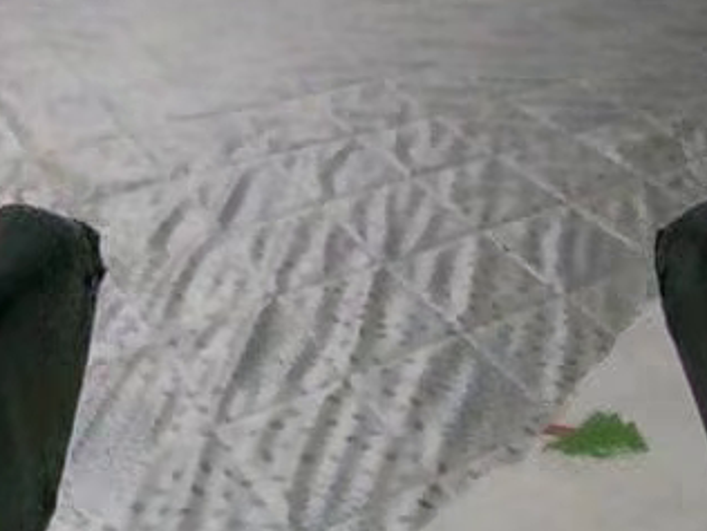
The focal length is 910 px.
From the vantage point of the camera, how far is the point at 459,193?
76.9cm

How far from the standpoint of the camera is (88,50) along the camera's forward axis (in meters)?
0.964

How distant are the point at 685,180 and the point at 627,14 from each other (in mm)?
362

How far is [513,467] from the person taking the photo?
1.400ft

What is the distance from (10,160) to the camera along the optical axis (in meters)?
0.789

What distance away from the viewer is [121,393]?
22.81 inches

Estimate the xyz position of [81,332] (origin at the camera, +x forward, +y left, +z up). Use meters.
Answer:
(0.099, 0.029, -0.007)

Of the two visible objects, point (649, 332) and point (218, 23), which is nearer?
point (649, 332)

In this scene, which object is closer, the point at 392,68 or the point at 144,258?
the point at 144,258

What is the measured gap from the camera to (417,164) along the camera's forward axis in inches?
31.53

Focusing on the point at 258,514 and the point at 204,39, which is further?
the point at 204,39

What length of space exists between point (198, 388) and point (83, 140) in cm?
33.8

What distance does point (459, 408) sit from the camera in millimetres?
580

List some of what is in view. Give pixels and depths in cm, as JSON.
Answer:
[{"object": "small green scrap", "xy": [594, 438], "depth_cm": 42.0}]

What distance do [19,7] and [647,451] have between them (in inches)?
36.03

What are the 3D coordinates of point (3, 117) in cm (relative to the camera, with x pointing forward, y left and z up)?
(84.8, 33.5, 14.1)

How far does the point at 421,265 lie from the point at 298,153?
0.186 meters

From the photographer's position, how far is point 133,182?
76.5 centimetres
